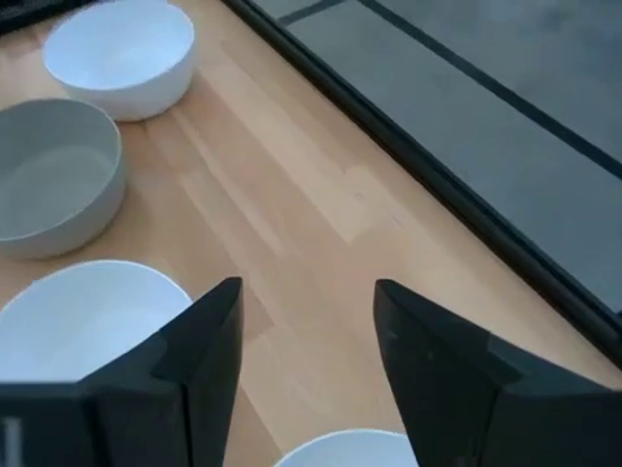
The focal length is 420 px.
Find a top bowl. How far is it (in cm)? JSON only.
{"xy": [119, 49], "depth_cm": 49.4}
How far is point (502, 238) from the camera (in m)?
0.349
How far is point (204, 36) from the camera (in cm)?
53.0
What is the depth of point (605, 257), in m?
1.304
